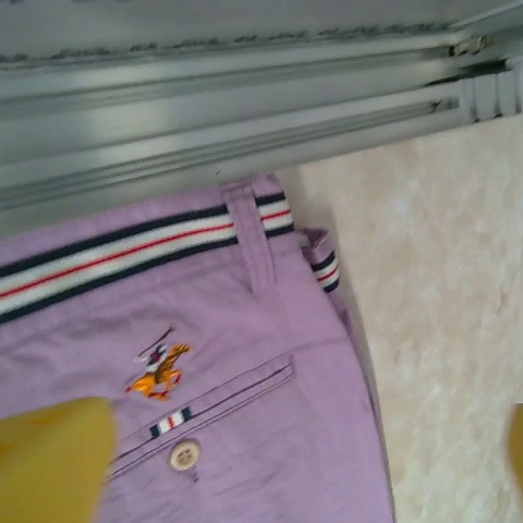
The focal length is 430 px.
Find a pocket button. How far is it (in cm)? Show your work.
Position in the image: (184, 453)
Endpoints: (184, 440), (184, 470)
Size in the image = 470 - 440 = 30 px
Real size ≈ 1.5 cm
Distance = focal length * real size / size in the image = 430 * 1.5 / 30 = 21.5 cm
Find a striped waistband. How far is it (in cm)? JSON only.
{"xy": [109, 256], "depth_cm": 17.0}
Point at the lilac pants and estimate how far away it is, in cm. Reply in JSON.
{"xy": [240, 436], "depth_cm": 22.8}
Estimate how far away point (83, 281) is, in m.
0.17
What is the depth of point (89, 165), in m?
0.19
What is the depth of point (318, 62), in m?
0.26
